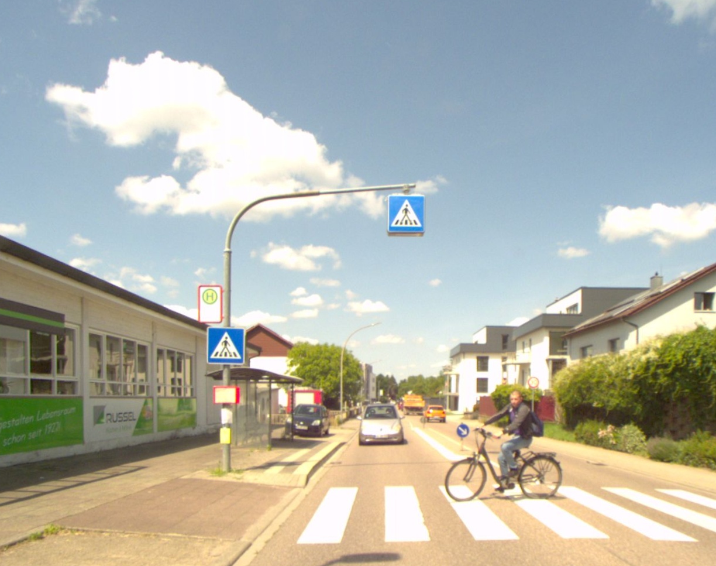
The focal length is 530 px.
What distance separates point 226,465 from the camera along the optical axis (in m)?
12.4

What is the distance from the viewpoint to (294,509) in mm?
8005

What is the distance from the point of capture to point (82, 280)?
44.2ft

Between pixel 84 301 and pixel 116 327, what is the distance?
1.96 m

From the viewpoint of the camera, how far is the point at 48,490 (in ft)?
28.9

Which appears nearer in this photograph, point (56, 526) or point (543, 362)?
point (56, 526)

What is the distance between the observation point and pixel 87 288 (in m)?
13.8

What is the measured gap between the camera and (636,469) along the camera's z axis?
12917 millimetres

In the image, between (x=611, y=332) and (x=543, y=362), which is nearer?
(x=611, y=332)

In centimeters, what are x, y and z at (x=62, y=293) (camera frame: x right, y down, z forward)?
(-735, 38, 1387)

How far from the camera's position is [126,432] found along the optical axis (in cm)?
1647

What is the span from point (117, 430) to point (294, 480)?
8.33 metres

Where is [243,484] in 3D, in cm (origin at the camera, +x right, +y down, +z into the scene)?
(-228, 395, 999)

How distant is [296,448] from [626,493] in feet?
35.6

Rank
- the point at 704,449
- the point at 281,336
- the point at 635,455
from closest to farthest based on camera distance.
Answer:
1. the point at 704,449
2. the point at 635,455
3. the point at 281,336

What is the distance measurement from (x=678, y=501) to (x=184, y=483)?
9018 millimetres

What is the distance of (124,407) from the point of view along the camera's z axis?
16.5m

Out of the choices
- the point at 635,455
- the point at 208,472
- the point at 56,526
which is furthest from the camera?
the point at 635,455

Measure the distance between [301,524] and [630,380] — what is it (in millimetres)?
13714

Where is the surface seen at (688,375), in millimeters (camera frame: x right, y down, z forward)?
(9071, 2523, 14094)

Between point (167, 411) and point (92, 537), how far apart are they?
47.8 feet

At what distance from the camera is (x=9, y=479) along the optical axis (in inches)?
402

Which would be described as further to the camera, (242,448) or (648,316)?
(648,316)
